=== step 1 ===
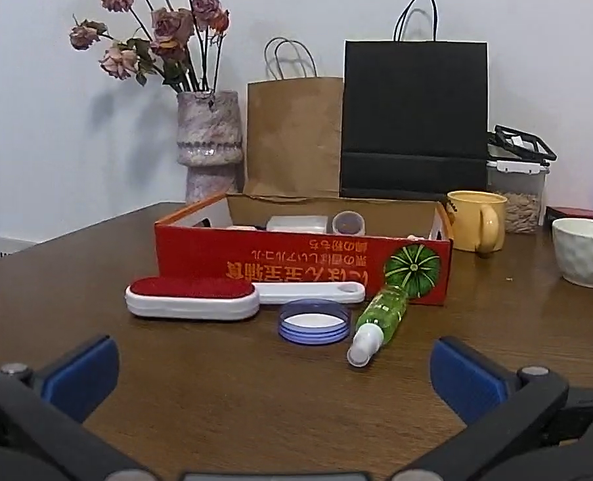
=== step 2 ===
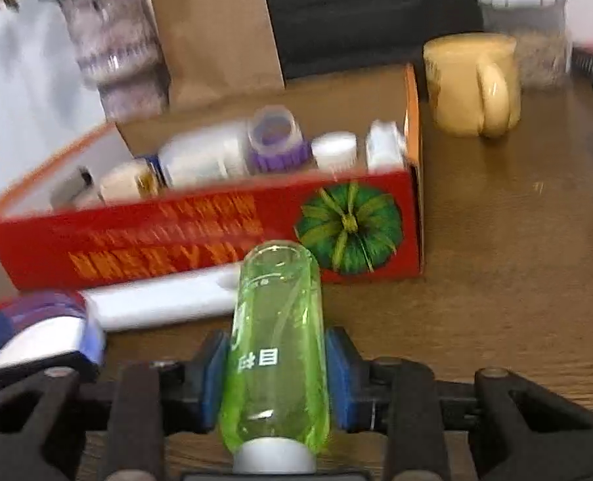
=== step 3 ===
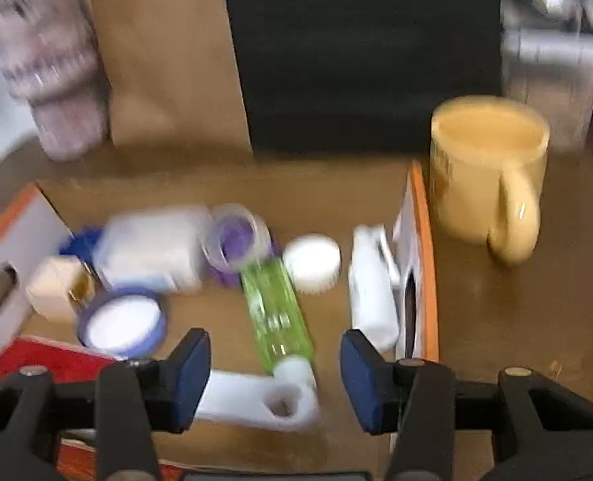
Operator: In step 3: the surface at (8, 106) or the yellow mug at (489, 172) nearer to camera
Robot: the yellow mug at (489, 172)
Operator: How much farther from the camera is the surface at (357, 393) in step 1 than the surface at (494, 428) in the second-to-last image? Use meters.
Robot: 0.264 m
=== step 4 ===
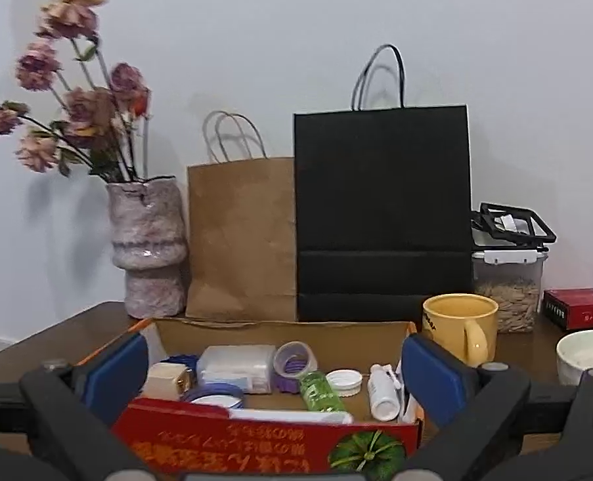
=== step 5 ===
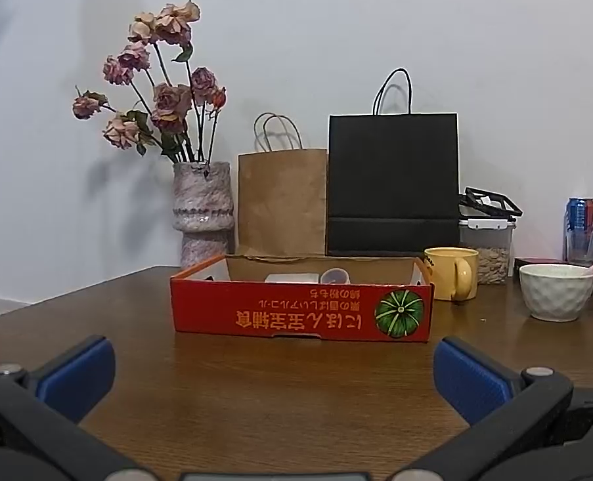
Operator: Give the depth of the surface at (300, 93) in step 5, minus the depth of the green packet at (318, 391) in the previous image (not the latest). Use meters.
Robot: 0.565 m
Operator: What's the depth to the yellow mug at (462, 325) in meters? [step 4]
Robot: 0.531 m
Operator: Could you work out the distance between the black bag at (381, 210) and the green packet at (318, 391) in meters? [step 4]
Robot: 0.289 m
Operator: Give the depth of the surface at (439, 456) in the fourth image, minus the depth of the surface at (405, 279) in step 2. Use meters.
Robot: -0.214 m
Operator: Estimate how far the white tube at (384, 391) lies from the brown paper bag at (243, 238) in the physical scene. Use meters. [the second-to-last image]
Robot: 0.385 m
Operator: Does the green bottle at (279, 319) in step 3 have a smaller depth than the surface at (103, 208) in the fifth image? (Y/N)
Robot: Y
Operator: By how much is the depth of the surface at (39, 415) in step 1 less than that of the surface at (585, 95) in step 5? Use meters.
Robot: 0.811 m
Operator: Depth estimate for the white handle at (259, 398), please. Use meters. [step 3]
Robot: 0.244 m
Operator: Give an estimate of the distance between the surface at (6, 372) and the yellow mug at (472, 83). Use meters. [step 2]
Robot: 0.418 m
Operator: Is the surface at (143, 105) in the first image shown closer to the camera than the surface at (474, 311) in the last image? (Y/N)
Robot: N
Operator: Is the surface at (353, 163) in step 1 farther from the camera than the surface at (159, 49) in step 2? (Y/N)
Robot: Y
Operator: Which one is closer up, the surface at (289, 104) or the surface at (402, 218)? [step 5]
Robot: the surface at (402, 218)
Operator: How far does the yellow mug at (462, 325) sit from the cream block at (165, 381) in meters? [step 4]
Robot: 0.337 m
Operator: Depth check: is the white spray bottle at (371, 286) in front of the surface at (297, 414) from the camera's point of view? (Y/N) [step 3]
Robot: N
